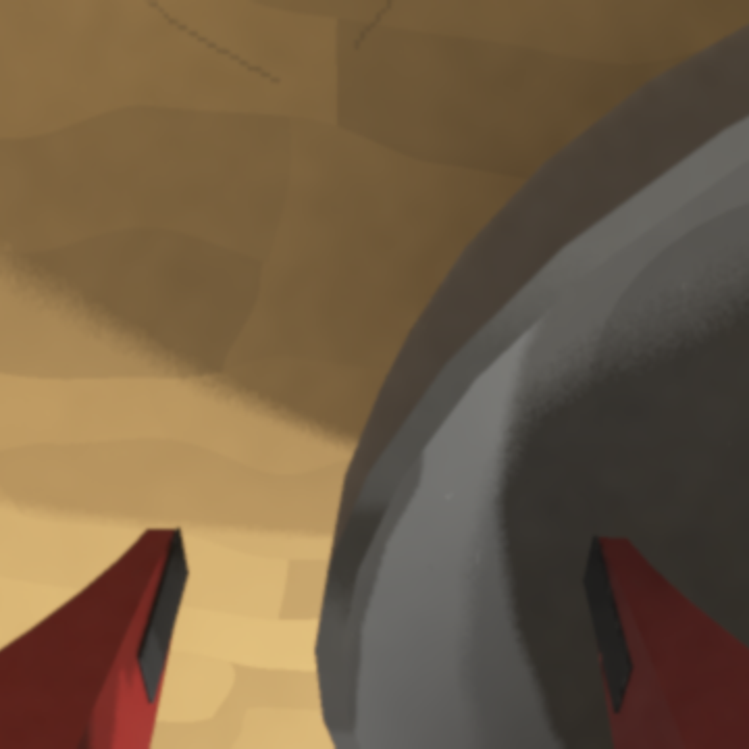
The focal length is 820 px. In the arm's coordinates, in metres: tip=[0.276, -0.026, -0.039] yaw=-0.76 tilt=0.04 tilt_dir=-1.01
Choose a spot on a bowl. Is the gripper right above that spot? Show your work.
Bowl: pixel (731, 398)
Spot straight below the gripper: (384, 523)
Offset right in the picture ≈ 0.062 m
Offset up in the picture ≈ 0.000 m
Picture right, in the arm's axes = (cos(yaw), sin(yaw)) = (cos(-0.76), sin(-0.76)) = (0.725, -0.689)
Picture up, in the arm's axes = (-sin(yaw), cos(yaw)) = (0.689, 0.725)
Move = offset right × picture right + offset up × picture up = 0.062 × (0.725, -0.689) + 0.000 × (0.689, 0.725) = (0.045, -0.043) m
Target = tip + move = (0.276, -0.026) + (0.045, -0.043) = (0.321, -0.069) m
Distance to move = √(0.045² + (-0.043)²) = 0.062 m
Lined up (within 0.02 m)? 0.062 ≥ 0.02, so no
